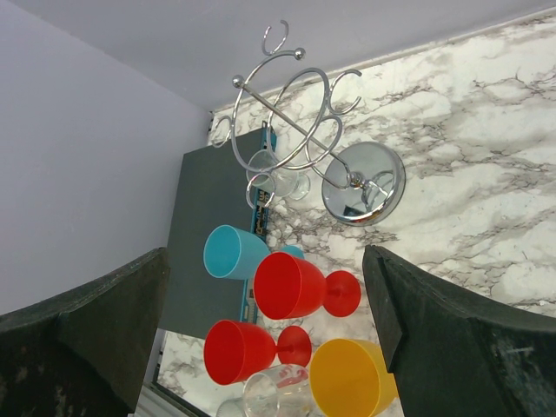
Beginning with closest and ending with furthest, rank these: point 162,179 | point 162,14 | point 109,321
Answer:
point 109,321 < point 162,14 < point 162,179

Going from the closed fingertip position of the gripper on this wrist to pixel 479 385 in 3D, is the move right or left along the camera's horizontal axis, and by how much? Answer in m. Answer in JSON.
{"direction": "right", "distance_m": 0.045}

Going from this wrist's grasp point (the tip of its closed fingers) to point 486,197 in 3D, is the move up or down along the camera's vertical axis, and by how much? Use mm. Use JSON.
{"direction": "up", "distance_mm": 38}

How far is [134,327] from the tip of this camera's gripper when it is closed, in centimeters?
5.9

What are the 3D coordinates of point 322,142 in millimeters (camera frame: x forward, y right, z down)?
(668, 82, -135)

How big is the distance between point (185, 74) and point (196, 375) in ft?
2.269

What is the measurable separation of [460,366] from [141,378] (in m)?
0.103

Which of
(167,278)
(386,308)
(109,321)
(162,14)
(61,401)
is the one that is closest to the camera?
(61,401)

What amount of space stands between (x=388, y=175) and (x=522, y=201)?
0.180 meters

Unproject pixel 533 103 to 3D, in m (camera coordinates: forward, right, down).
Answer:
(0.450, 0.339, -0.143)

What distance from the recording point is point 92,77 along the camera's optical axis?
75.3 centimetres

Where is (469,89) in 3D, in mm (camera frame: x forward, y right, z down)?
(510, 286, -184)

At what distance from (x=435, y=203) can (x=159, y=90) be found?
72.5 centimetres

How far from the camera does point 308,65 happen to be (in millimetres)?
709

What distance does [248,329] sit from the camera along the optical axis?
1.553 feet

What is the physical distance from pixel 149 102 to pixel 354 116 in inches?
20.75

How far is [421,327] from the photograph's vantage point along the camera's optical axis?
91mm

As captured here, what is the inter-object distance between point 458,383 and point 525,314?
2.2 centimetres

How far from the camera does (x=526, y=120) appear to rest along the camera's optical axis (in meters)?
0.451

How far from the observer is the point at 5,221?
2.085 feet

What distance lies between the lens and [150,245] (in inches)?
33.68

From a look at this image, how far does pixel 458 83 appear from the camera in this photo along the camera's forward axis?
0.524 metres

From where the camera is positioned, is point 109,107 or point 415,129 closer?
point 415,129

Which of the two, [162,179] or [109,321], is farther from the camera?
[162,179]

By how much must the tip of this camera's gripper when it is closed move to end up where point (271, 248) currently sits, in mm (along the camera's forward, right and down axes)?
(534, -13, 56)

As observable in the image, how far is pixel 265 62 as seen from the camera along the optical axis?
17.10 inches

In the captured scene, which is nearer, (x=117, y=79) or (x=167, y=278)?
(x=167, y=278)
